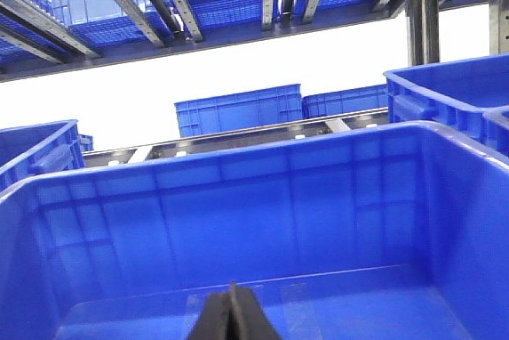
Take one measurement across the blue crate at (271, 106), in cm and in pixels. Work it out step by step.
Actual size: about 40.3 cm
Edges: (178, 120), (301, 101)
Size in pixels = sqrt((301 - 178)^2 + (120 - 101)^2) = 124 px
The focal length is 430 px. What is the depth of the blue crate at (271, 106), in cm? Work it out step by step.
Distance = focal length * actual size / size in pixels = 430 * 40.3 / 124 = 139.8 cm
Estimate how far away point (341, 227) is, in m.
0.465
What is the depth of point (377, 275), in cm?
47.3
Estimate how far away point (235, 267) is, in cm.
48.8
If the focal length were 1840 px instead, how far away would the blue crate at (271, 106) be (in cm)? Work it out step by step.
Distance = focal length * actual size / size in pixels = 1840 * 40.3 / 124 = 598.0 cm
